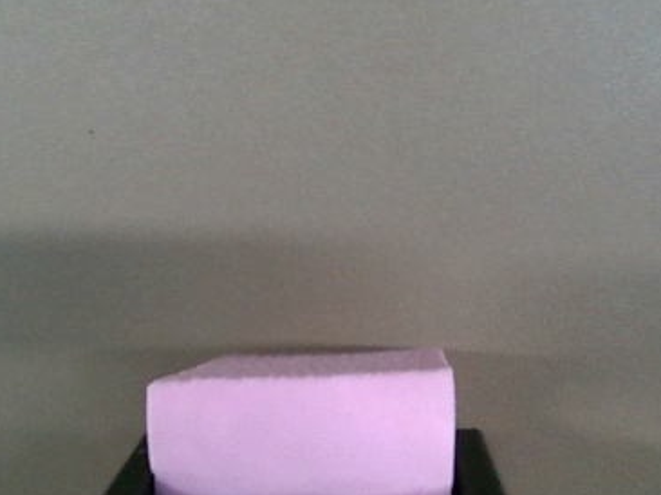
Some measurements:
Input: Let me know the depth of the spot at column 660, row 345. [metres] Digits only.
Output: 0.178
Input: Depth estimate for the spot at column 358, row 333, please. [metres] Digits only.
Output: 0.190
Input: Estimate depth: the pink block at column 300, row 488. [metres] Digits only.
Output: 0.127
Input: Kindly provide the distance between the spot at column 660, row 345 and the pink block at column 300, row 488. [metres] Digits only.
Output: 0.105
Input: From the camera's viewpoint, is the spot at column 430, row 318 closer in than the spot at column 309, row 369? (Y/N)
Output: N
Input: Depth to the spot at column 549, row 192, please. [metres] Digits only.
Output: 0.177
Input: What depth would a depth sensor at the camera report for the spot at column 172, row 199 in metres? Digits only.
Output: 0.192
